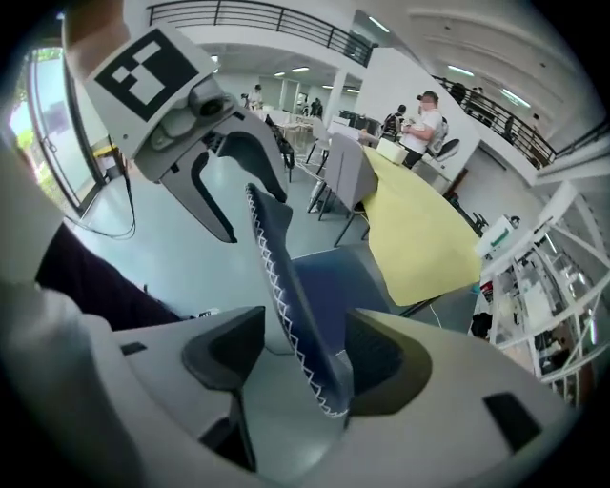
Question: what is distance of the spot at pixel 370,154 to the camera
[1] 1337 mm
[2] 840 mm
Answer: 2

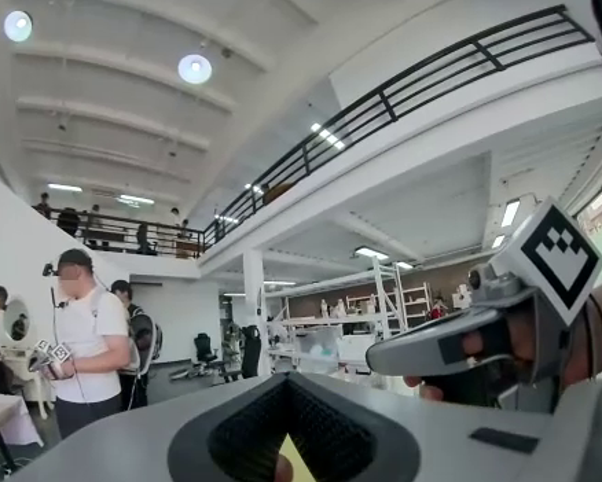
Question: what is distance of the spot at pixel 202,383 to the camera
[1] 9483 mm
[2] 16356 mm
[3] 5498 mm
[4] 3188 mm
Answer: 4

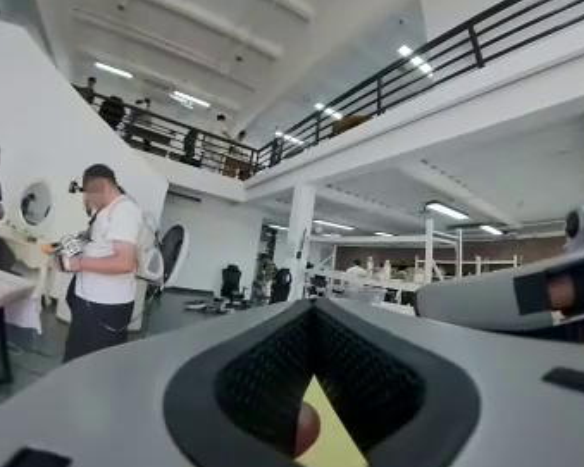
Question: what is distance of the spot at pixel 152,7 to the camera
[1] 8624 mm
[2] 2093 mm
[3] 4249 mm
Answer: 3

